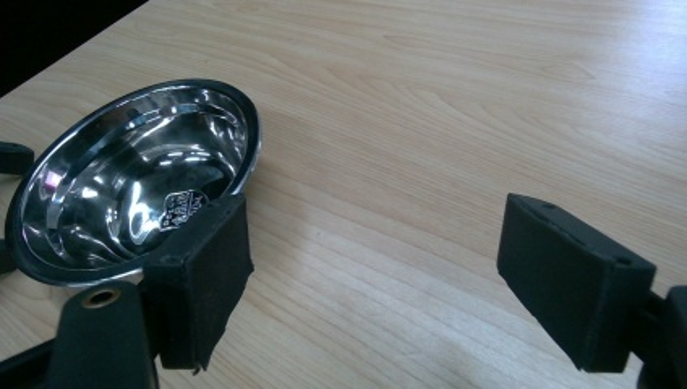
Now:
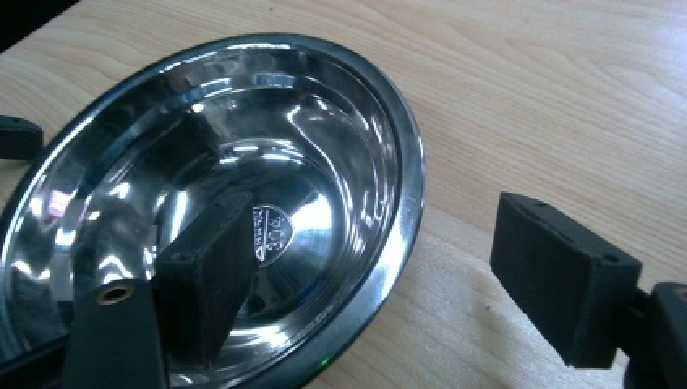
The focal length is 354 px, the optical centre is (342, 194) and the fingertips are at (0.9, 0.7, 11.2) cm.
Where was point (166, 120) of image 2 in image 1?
[119, 138]
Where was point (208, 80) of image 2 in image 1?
[147, 111]
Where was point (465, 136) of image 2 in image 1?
[322, 138]
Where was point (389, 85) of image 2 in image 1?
[251, 105]
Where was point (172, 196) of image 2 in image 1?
[128, 185]
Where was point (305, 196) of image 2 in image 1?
[215, 182]
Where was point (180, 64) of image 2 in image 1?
[128, 101]
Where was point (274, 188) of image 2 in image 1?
[196, 178]
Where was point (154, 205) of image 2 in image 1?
[112, 191]
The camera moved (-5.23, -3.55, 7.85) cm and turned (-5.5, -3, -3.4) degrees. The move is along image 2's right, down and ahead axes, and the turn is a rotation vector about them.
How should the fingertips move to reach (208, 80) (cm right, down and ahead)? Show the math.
In image 1: (147, 111)
Lens distortion: small, but the parallax is too slight for a reliable depth
Estimated depth ≈ 14.3 cm
Right of the camera = (x - centre x) * depth / focal length = (208 - 342) * 14.3 / 354 = -5.4 cm
Down from the camera = (y - centre y) * depth / focal length = (80 - 194) * 14.3 / 354 = -4.6 cm
Offset = (right, down, depth) - fingertips = (-5.4, -4.6, 14.3) - (0.9, 0.7, 11.2) = (-6.3, -5.3, 3.1) cm
Between the fingers? no
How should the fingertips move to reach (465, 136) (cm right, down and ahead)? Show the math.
In image 1: (322, 138)
Lens distortion: small
Without the rotation = (322, 138) rotated by (5.5, 3, 3.4) degrees = (345, 102)
Parallax in x = 345 - 465 = -120 px
Pixels from centre = 345 - 342 = 3 px
Depth = (focal length * move right - pixels from centre * move ahead) / parallax = (354 * (-5.23) - 3 * 7.85) / (-120) = (-1851.42 - 23.55) / (-120) = -1874.97 / (-120) = 15.6 cm
Right of the camera = (x - centre x) * depth / focal length = (465 - 342) * 15.6 / 354 = 5.4 cm
Down from the camera = (y - centre y) * depth / focal length = (136 - 194) * 15.6 / 354 = -2.6 cm
Offset = (right, down, depth) - fingertips = (5.4, -2.6, 15.6) - (0.9, 0.7, 11.2) = (4.5, -3.3, 4.4) cm
Between the fingers? no
